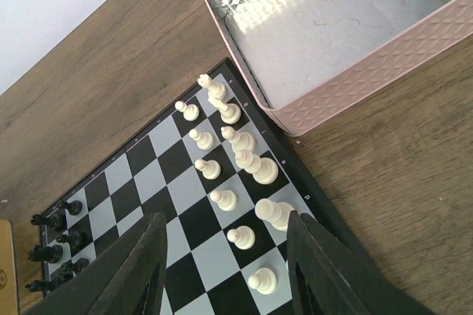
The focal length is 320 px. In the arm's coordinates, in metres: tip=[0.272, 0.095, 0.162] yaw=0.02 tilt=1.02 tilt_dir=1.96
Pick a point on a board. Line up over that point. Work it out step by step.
Board: at (151, 175)
Spot straight below the gripper: (341, 261)
Error right in the picture ~ -0.155 m
Error up in the picture ~ 0.077 m
Picture right, in the arm's axes = (cos(yaw), sin(yaw)) = (cos(0.02), sin(0.02)) = (1.000, 0.020)
Picture up, in the arm's axes = (-sin(yaw), cos(yaw)) = (-0.020, 1.000)
Move = error right * picture right + error up * picture up = -0.155 * (1.000, 0.020) + 0.077 * (-0.020, 1.000) = (-0.157, 0.074) m
Target = tip + move = (0.272, 0.095) + (-0.157, 0.074) = (0.115, 0.169) m
Distance to move = sqrt((-0.157)**2 + 0.074**2) = 0.174 m
Already lined up (within 0.02 m)? 0.174 >= 0.02, so no
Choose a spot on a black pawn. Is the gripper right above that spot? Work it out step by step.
Black pawn: at (74, 206)
Spot straight below the gripper: (341, 261)
Error right in the picture ~ -0.249 m
Error up in the picture ~ 0.055 m
Picture right, in the arm's axes = (cos(yaw), sin(yaw)) = (cos(0.02), sin(0.02)) = (1.000, 0.020)
Picture up, in the arm's axes = (-sin(yaw), cos(yaw)) = (-0.020, 1.000)
Move = error right * picture right + error up * picture up = -0.249 * (1.000, 0.020) + 0.055 * (-0.020, 1.000) = (-0.250, 0.050) m
Target = tip + move = (0.272, 0.095) + (-0.250, 0.050) = (0.022, 0.145) m
Distance to move = sqrt((-0.250)**2 + 0.050**2) = 0.255 m
Lined up (within 0.02 m)? 0.255 >= 0.02, so no
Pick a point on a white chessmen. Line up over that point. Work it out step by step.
White chessmen: at (263, 168)
Spot straight below the gripper: (341, 261)
Error right in the picture ~ -0.036 m
Error up in the picture ~ 0.060 m
Picture right, in the arm's axes = (cos(yaw), sin(yaw)) = (cos(0.02), sin(0.02)) = (1.000, 0.020)
Picture up, in the arm's axes = (-sin(yaw), cos(yaw)) = (-0.020, 1.000)
Move = error right * picture right + error up * picture up = -0.036 * (1.000, 0.020) + 0.060 * (-0.020, 1.000) = (-0.037, 0.059) m
Target = tip + move = (0.272, 0.095) + (-0.037, 0.059) = (0.235, 0.154) m
Distance to move = sqrt((-0.037)**2 + 0.059**2) = 0.070 m
Already lined up (within 0.02 m)? 0.070 >= 0.02, so no
